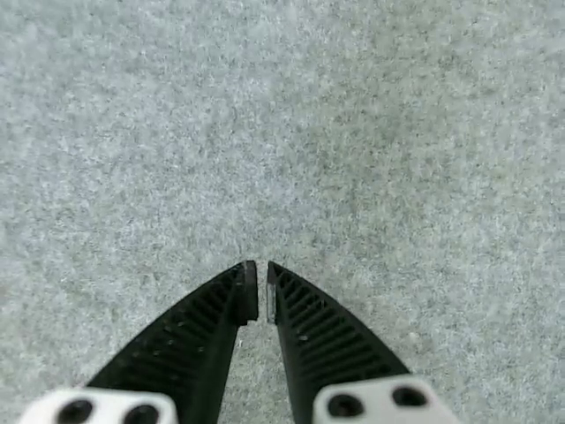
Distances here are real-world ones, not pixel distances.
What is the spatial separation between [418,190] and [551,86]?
0.383 feet

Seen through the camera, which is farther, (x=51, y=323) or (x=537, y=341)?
(x=537, y=341)

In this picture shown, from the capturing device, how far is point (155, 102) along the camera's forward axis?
21.5 cm

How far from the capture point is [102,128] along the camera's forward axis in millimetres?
210

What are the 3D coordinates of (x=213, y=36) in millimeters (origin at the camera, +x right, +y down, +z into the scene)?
(-32, -93, 220)

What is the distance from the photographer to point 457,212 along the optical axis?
0.249 metres

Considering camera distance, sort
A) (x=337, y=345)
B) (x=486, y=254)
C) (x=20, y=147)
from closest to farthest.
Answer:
(x=337, y=345) → (x=20, y=147) → (x=486, y=254)

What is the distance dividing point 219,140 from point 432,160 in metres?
0.129

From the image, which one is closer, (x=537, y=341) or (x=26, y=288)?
(x=26, y=288)

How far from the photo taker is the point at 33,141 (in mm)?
205

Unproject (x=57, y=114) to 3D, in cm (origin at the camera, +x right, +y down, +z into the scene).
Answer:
(-10.9, -4.7, 20.7)

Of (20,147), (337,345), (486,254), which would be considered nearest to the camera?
(337,345)

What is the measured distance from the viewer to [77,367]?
21.1cm

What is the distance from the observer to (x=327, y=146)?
23.4 centimetres

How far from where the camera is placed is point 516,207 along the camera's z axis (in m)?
0.257

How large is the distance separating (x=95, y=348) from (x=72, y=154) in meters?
0.102

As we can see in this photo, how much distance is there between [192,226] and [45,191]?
76 millimetres

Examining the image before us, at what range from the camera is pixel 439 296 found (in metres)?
0.248

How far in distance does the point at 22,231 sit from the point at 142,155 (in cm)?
7.1

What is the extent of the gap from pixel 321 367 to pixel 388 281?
168 millimetres

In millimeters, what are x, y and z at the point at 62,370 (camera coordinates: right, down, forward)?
(-109, 85, 210)

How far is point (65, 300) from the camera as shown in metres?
0.209

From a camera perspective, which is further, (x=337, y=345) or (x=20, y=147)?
(x=20, y=147)
